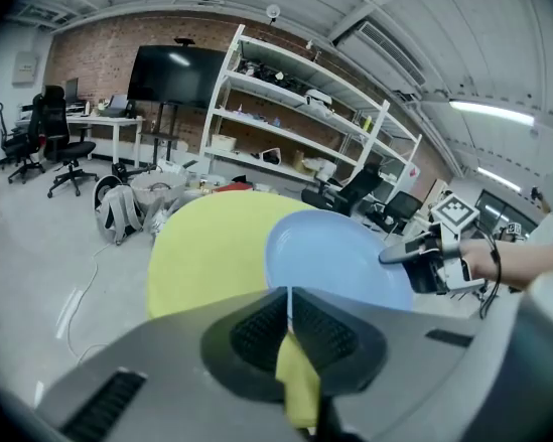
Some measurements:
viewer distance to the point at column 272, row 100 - 1730 millimeters
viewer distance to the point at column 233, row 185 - 1133 millimeters
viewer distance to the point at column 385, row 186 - 2377 millimeters
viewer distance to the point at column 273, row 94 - 1436 millimeters
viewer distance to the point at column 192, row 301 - 165 millimeters
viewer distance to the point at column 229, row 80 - 1319 millimeters
